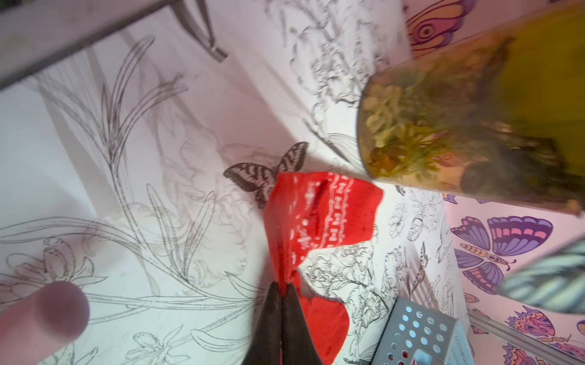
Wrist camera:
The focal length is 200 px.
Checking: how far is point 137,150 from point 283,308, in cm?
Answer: About 12.1 centimeters, straight-line.
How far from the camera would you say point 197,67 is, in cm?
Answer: It's roughly 14.4 centimeters from the lens.
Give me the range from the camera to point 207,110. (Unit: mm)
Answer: The camera is 150 millimeters from point 207,110.
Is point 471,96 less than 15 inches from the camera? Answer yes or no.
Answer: Yes
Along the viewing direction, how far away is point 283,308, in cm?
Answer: 7.6 centimeters from the camera.
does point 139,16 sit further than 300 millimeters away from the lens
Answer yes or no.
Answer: No
